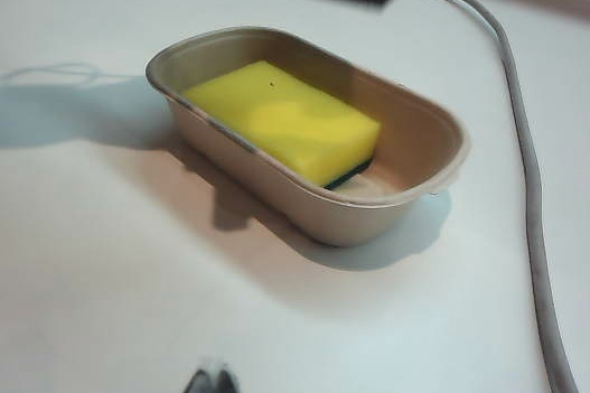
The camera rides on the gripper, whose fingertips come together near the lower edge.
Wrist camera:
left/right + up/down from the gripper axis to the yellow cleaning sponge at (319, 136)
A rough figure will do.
right: 2 inches / down: 2 inches
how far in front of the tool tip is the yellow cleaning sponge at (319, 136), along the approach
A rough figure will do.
8 inches
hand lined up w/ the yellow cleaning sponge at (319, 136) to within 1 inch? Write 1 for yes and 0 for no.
0
